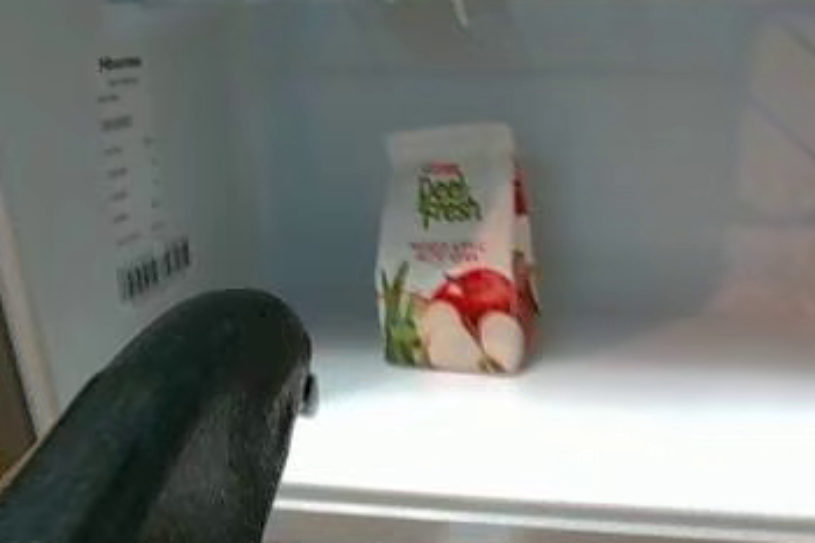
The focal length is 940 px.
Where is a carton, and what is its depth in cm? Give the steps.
Pixel: (452, 248)
Opposite edges: (456, 124), (456, 371)
Span in the image = 371 - 124 = 247 px
Physical span ≈ 12.0 cm
Depth = focal length × physical span / span in the image = 940 × 12.0 / 247 = 45.7 cm
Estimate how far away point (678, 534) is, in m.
0.369
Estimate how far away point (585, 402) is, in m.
0.442
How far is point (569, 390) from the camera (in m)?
0.450
